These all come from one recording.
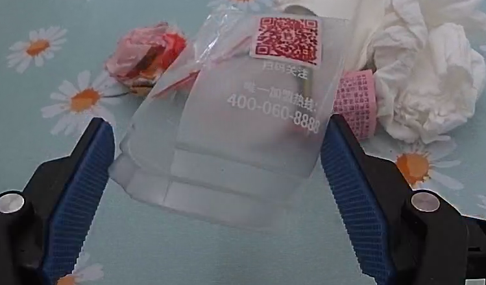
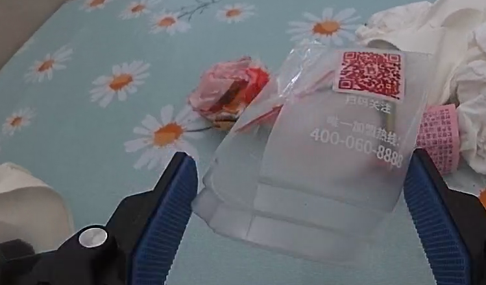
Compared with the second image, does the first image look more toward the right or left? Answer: right
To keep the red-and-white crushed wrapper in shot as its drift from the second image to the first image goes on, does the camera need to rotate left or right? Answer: left
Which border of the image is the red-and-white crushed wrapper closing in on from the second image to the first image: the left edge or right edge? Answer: left edge
